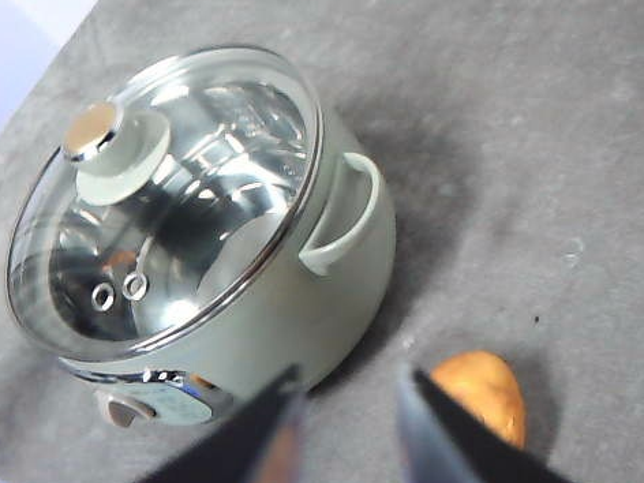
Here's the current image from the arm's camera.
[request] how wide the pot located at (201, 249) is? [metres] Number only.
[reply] 0.224
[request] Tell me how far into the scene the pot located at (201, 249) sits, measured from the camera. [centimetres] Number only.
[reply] 51.3
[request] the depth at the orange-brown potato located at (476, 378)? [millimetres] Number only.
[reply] 334
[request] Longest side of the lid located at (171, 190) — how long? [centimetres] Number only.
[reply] 23.5
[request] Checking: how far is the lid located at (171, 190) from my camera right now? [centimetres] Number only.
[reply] 49.3
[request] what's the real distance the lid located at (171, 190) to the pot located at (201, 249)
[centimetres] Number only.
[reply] 5.4
